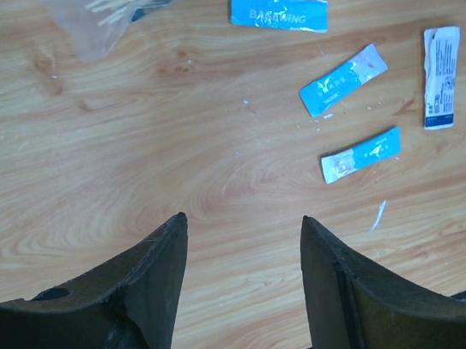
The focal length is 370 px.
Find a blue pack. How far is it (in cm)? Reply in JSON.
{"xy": [268, 10], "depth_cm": 27.2}
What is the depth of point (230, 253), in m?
0.311
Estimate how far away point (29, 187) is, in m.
0.261
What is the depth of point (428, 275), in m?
0.370
